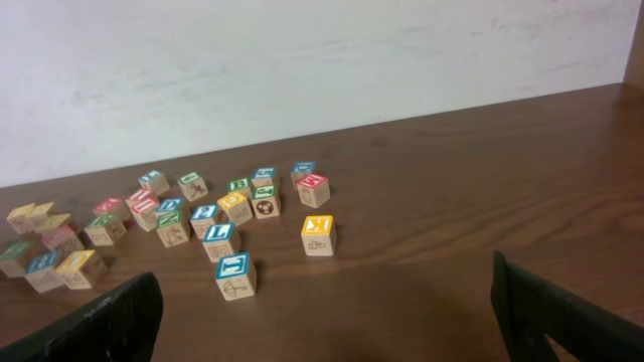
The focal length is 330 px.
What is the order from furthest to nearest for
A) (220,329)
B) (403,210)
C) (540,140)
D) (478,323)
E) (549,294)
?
(540,140), (403,210), (220,329), (478,323), (549,294)

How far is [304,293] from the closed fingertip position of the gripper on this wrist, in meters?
0.224

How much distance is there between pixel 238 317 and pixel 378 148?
1.108 ft

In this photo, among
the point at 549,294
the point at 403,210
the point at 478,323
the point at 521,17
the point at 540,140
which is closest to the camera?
the point at 549,294

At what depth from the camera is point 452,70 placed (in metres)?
0.581

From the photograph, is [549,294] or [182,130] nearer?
[549,294]

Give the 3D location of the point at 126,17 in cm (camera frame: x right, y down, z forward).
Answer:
(-30.8, -25.9, 51.7)

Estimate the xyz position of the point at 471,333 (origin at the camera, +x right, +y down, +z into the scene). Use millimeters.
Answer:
(117, 117, 247)

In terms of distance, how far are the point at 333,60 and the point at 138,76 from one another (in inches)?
13.37

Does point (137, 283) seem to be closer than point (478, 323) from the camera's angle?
Yes

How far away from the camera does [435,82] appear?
1.935 ft

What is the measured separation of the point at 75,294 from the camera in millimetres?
356

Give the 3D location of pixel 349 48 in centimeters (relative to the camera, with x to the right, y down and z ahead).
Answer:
(5.3, -22.3, 55.5)

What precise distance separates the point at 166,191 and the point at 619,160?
62.8 cm

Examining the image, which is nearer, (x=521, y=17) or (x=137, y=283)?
(x=137, y=283)

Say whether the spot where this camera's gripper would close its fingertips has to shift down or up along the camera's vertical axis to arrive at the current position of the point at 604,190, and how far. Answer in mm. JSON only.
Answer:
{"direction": "up", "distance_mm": 23}

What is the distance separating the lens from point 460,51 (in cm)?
56.6

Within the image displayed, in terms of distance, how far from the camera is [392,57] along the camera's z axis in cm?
56.6

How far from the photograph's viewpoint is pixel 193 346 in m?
0.277

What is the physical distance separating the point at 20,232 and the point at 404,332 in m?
0.565

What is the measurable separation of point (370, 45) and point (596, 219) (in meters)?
0.401

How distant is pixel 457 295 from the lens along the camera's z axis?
0.277 m

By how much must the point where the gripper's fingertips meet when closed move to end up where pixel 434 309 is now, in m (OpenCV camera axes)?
(0.096, 0.073, 0.175)

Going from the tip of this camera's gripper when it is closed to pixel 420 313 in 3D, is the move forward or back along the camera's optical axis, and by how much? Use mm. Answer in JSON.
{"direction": "forward", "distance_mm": 173}

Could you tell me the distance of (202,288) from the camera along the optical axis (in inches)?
13.12

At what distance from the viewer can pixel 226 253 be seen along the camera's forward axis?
355mm

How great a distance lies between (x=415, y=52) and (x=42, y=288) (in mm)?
621
